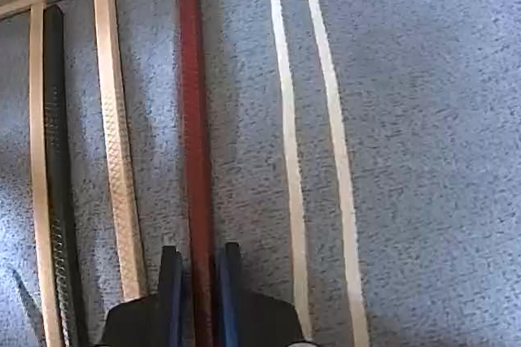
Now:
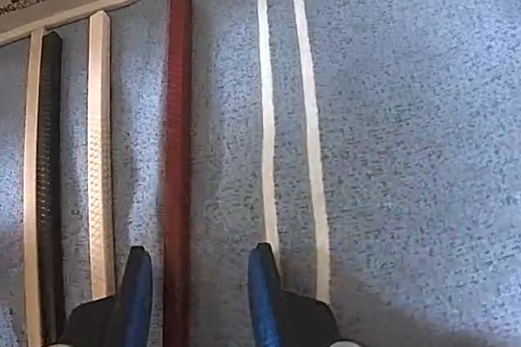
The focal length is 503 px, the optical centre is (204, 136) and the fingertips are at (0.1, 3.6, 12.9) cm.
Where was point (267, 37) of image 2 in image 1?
[279, 9]
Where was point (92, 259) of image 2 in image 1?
[108, 227]
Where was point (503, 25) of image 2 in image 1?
[508, 0]
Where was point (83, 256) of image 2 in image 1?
[98, 224]
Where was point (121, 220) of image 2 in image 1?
[138, 187]
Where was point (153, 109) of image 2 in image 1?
[166, 77]
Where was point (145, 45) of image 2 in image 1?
[152, 17]
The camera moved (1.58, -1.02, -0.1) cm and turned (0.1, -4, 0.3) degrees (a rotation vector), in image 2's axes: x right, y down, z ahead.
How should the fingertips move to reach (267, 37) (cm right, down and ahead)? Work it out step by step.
Match in image 1: (279, 9)
Lens distortion: small
With the camera's turn undone = (279, 9) rotated by (-0.1, 4, -0.3) degrees = (315, 8)
Disparity in x = 315 - 267 = 48 px
Pixels from centre = 315 - 204 = 111 px
Depth = (focal length · move right - pixels from centre · move ahead) / disparity = (503 · 1.58 - 111 · (-0.1)) / 48 = (794.74 - (-11.1)) / 48 = 805.84 / 48 = 16.8 cm
Right of the camera = (x - centre x) · depth / focal length = (267 - 204) · 16.8 / 503 = 2.1 cm
Down from the camera = (y - centre y) · depth / focal length = (37 - 136) · 16.8 / 503 = -3.3 cm
Offset = (right, down, depth) - fingertips = (2.1, -3.3, 16.8) - (0.1, 3.6, 12.9) = (2.0, -6.9, 3.9) cm
Between the fingers? no
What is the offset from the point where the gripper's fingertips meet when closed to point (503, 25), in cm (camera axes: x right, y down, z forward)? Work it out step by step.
Match in image 1: (508, 0)
Lens distortion: too large to triangulate
Estimated depth ≈ 12.7 cm
Right of the camera ≈ 8.8 cm
Down from the camera ≈ -3.3 cm
Offset = (right, down, depth) - fingertips = (8.8, -3.3, 12.7) - (0.1, 3.6, 12.9) = (8.7, -6.9, -0.2) cm
Between the fingers? no
